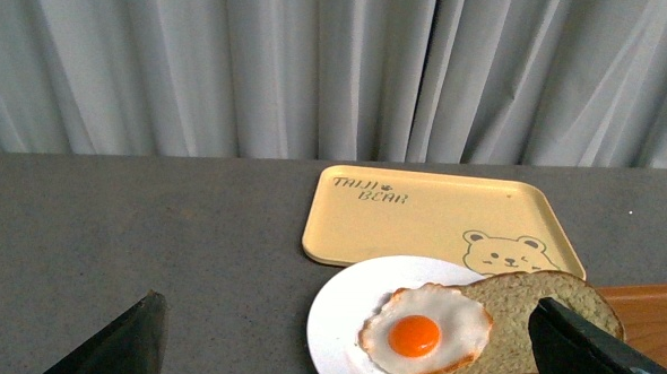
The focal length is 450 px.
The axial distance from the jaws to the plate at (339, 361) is 18 cm.
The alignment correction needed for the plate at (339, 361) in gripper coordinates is 2 cm to the right and 22 cm down.
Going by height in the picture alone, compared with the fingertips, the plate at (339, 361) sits lower.
